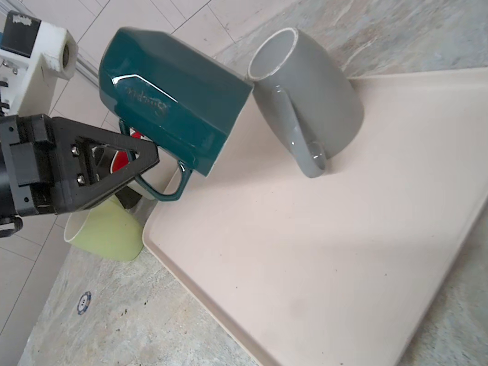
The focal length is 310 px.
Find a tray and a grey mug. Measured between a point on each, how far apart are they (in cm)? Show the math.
Tray: pixel (315, 264), depth: about 27.1 cm
Grey mug: pixel (309, 102), depth: about 26.7 cm
Difference across the image: about 13.2 cm
Depth difference = 27.1 - 26.7 = 0.4 cm
Straight-line distance = sqrt(difference across the image^2 + depth difference^2) = sqrt(13.2^2 + 0.4^2) = 13.2 cm
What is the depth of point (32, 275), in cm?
75.5
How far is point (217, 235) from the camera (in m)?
0.379
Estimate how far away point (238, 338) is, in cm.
28.6
